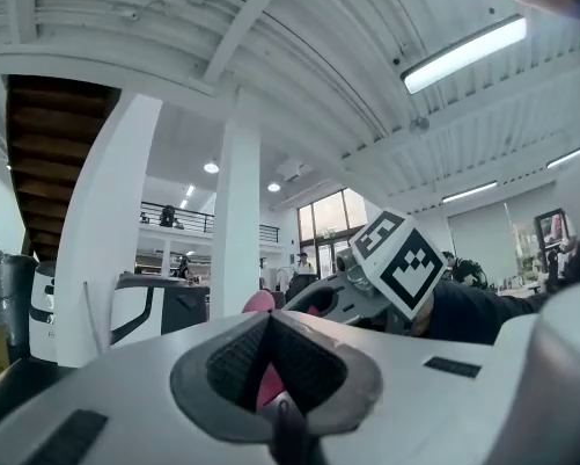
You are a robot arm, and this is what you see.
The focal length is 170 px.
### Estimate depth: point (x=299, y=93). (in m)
1.33 m

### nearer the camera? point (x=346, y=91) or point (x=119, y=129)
point (x=119, y=129)

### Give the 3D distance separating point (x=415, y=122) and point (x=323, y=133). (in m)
0.97 m

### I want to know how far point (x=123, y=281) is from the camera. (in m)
0.85 m

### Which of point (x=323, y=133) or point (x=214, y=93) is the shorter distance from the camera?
point (x=214, y=93)

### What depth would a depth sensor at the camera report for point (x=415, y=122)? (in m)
1.23 m

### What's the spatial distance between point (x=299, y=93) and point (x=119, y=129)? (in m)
1.48 m

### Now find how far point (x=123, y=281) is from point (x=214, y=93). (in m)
1.52 m

